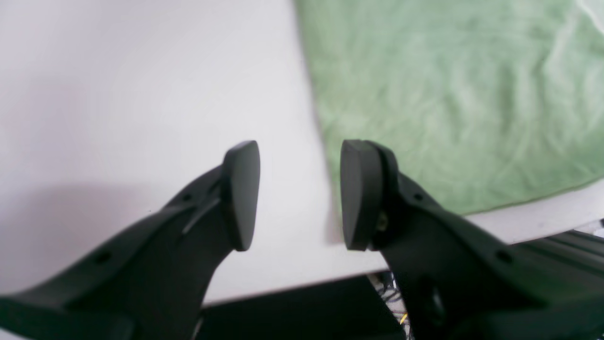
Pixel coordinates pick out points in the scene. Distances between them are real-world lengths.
1. How far is the spot at pixel (387,17) to the spot at pixel (89,123)? Roughly is fine. Tell me briefly.
Just about 0.26 m.
2. how far the spot at pixel (454,14) from the spot at pixel (147,272)
Roughly is fine. Tell me briefly.
About 0.28 m.
3. At what distance from the camera does the spot at pixel (387,17) appear? Roughly is fine. Tell me briefly.
About 0.22 m from the camera.
4. Would you say the spot at pixel (454,14) sits under 0.09 m away from the camera? (Y/N)
N
